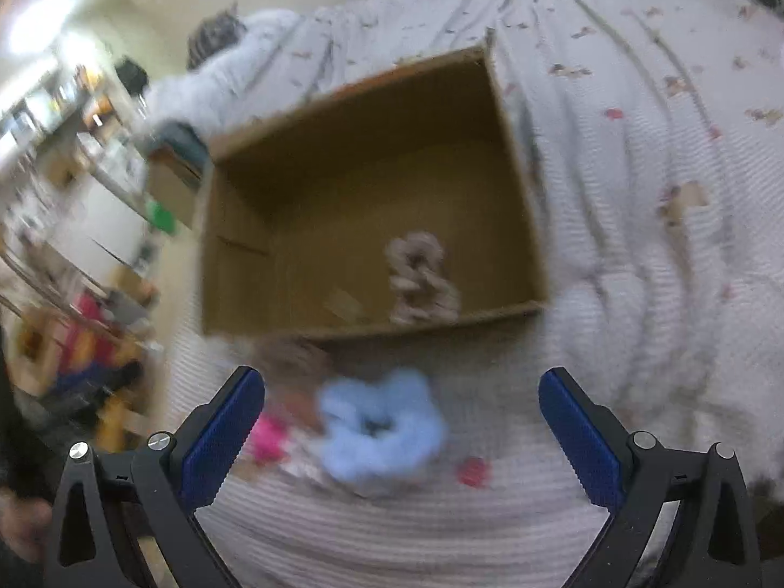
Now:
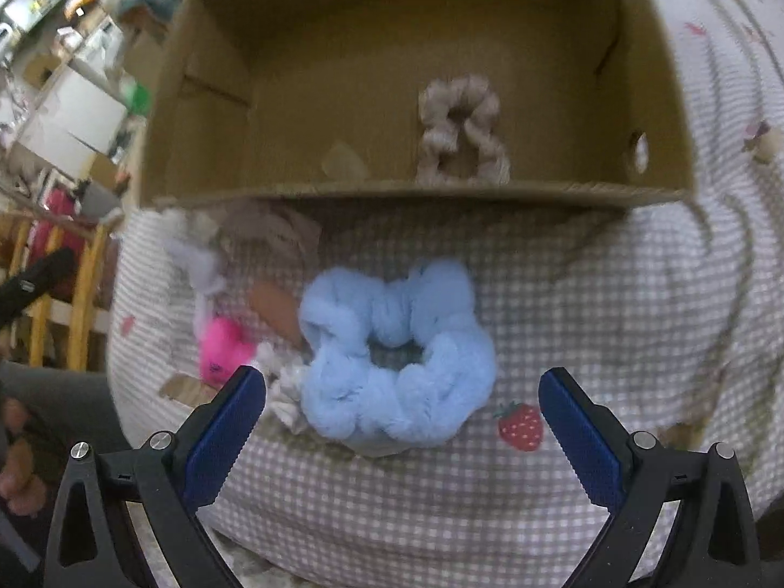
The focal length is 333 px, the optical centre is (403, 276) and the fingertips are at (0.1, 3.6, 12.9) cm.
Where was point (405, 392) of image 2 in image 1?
[386, 449]
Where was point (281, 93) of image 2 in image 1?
[293, 248]
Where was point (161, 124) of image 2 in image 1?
[209, 277]
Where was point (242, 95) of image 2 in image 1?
[263, 248]
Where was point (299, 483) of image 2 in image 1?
[323, 523]
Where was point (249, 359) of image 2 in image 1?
[286, 440]
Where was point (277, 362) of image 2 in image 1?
[306, 441]
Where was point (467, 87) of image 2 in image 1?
[419, 241]
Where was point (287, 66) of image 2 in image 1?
[295, 225]
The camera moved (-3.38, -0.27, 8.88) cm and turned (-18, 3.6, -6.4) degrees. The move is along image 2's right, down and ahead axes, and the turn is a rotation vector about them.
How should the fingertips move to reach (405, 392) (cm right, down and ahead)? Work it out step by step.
Match in image 1: (386, 449)
Lens distortion: too large to triangulate
Depth by eye ≈ 12.0 cm
Right of the camera ≈ 0.1 cm
Down from the camera ≈ 4.4 cm
From the fingertips = (right, down, depth) − fingertips = (0.1, 4.4, 12.0) − (0.1, 3.6, 12.9) = (0.0, 0.8, -0.9) cm
Would the fingertips close on that exact spot? yes
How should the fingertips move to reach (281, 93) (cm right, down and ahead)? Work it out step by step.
Match in image 1: (293, 248)
Lens distortion: too large to triangulate
Depth by eye ≈ 23.1 cm
Right of the camera ≈ -10.1 cm
Down from the camera ≈ -15.1 cm
From the fingertips = (right, down, depth) − fingertips = (-10.1, -15.1, 23.1) − (0.1, 3.6, 12.9) = (-10.2, -18.7, 10.2) cm
Would the fingertips close on that exact spot? no
